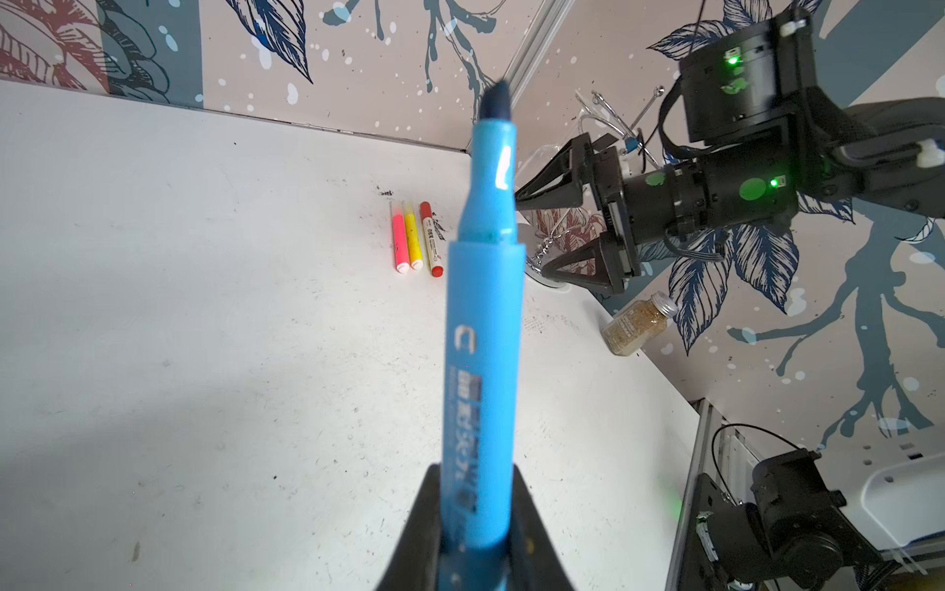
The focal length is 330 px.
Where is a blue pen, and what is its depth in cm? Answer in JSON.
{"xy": [487, 253], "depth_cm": 5.6}
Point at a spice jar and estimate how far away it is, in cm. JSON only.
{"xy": [638, 323], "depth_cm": 54.2}
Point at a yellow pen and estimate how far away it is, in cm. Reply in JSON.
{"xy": [408, 204], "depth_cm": 52.3}
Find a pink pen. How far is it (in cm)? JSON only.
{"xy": [401, 257], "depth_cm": 41.9}
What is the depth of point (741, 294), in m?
0.577
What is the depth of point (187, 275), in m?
0.279
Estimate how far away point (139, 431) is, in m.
0.205
